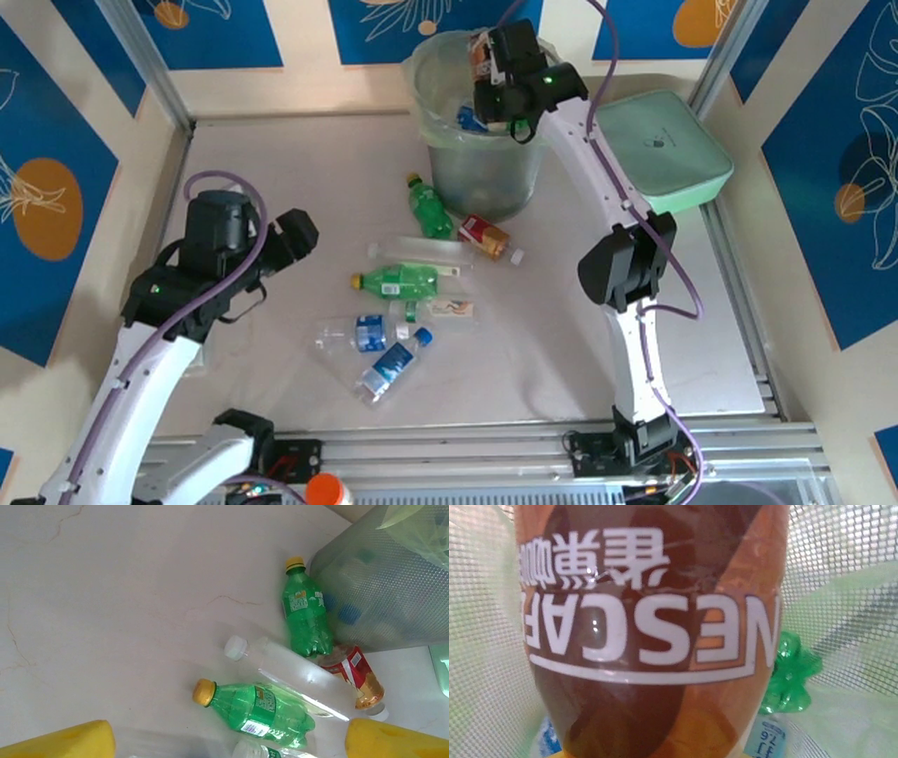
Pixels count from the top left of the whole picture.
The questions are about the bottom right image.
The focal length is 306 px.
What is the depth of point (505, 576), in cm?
15.6
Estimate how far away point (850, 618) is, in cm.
16.5
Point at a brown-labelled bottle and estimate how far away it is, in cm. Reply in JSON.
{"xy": [650, 621], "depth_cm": 5.1}
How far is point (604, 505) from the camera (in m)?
0.05
